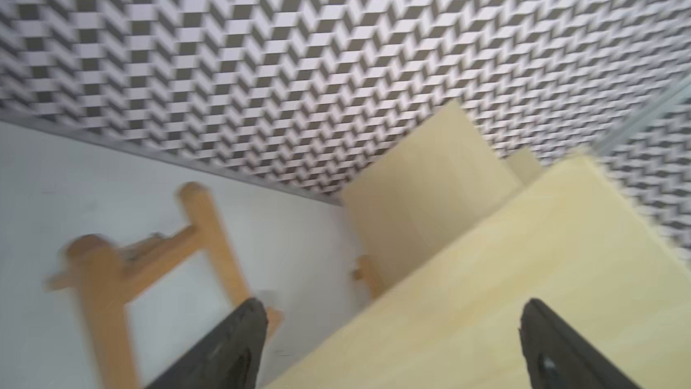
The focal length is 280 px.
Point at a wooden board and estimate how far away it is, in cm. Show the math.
Position in the image: (439, 181)
Endpoints: (361, 243), (487, 144)
Apparent size = sqrt((487 - 361)^2 + (243 - 144)^2) = 160 px
True size ≈ 30.8 cm
Depth = focal length * true size / apparent size = 280 * 30.8 / 160 = 53.9 cm
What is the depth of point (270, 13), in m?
0.380
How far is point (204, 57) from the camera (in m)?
0.404
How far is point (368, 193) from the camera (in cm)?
59.8
